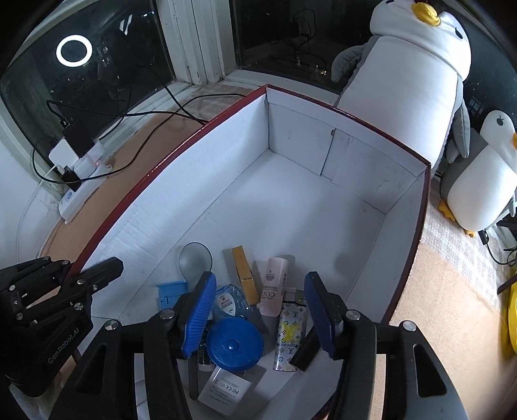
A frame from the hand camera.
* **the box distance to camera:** 0.217 metres.
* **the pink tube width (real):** 0.020 metres.
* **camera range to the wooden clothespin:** 0.185 metres.
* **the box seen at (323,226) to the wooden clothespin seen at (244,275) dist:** 0.103 metres.
